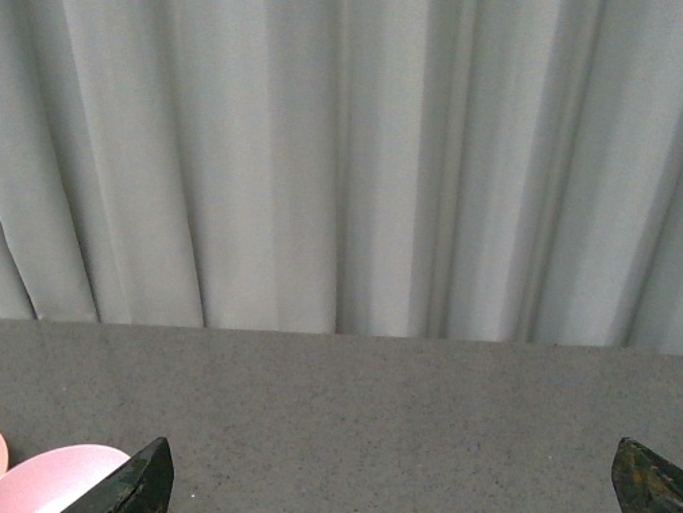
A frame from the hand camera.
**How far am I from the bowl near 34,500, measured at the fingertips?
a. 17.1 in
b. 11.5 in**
a

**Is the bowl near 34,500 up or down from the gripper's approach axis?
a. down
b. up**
a

